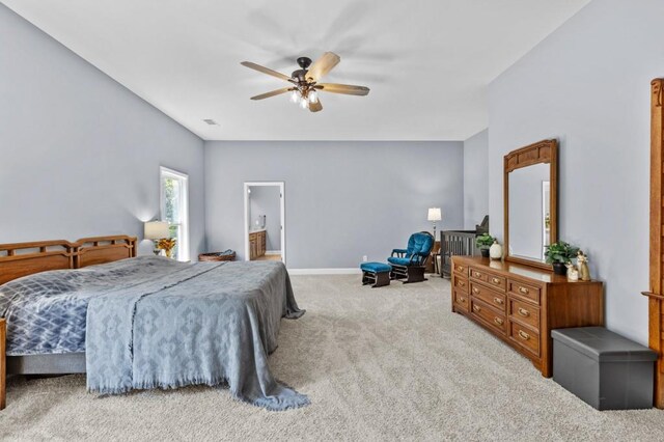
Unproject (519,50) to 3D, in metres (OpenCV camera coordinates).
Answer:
(1.91, -1.74, 3.20)

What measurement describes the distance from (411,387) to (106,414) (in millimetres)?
2030

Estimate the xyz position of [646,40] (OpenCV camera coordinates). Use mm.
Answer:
(2081, -1190, 2078)

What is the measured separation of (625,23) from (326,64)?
2219 millimetres

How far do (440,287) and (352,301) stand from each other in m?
1.76

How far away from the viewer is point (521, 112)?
3.36 m

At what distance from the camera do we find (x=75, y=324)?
2.22 meters

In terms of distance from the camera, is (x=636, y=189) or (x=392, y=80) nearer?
(x=636, y=189)

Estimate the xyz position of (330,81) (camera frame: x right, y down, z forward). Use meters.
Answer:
(-0.02, -1.74, 3.93)

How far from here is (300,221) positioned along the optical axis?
696cm

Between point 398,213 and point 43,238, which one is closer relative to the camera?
point 43,238

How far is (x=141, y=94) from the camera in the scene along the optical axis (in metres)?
4.29

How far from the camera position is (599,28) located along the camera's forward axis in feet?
7.97

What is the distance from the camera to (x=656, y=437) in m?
1.74

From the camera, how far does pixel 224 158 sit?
6914mm

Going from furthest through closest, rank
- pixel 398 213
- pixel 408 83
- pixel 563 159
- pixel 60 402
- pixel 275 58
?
pixel 398 213
pixel 408 83
pixel 275 58
pixel 563 159
pixel 60 402

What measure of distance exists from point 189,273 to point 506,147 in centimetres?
379

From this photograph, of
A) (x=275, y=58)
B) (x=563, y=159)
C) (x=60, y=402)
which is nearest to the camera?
(x=60, y=402)

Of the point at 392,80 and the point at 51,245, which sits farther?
the point at 392,80

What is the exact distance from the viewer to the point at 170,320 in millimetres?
2199

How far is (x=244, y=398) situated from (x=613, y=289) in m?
2.75

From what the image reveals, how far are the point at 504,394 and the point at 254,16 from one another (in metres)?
3.47

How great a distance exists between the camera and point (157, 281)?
2.86 meters
